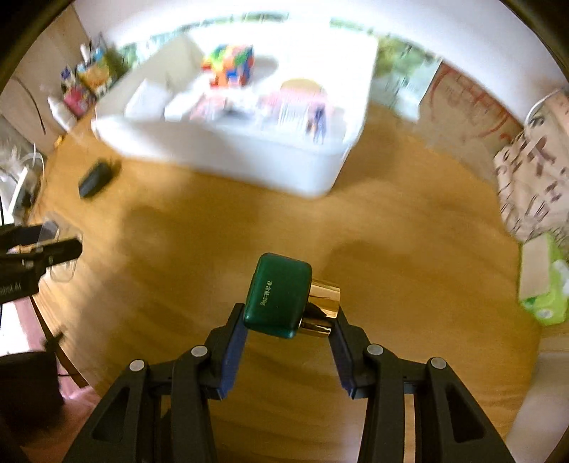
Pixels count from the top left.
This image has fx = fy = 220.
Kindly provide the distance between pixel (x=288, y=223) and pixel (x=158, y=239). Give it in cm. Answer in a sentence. The Euclidean distance from pixel (x=288, y=223) to pixel (x=158, y=239) measures 13.6cm.
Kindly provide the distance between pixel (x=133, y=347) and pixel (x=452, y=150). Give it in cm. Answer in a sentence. The Euclidean distance from pixel (x=133, y=347) to pixel (x=452, y=150) measures 47.1cm.
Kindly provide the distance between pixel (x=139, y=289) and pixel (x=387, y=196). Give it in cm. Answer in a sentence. The Euclidean distance from pixel (x=139, y=289) to pixel (x=387, y=196) measures 27.5cm.
